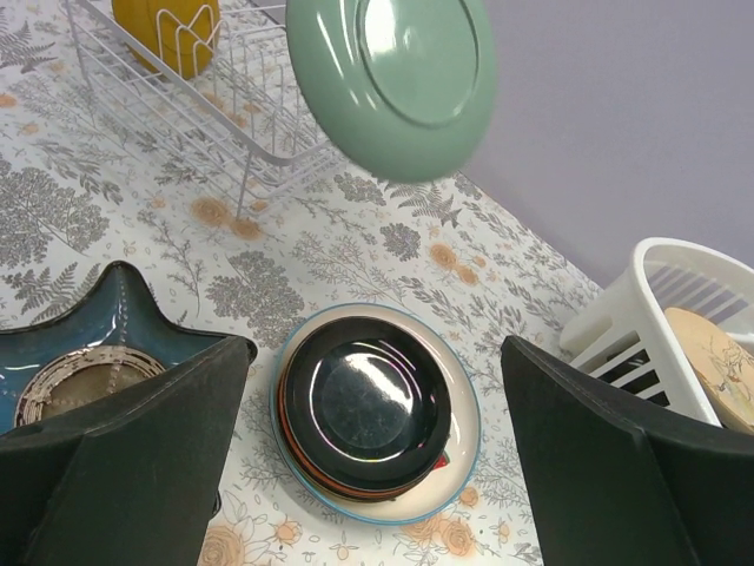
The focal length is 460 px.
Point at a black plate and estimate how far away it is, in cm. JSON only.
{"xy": [368, 397], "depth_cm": 40.2}
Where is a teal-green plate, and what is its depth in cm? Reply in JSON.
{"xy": [396, 76], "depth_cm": 24.4}
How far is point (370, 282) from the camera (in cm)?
53.0
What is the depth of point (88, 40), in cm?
56.4
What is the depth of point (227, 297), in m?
0.449
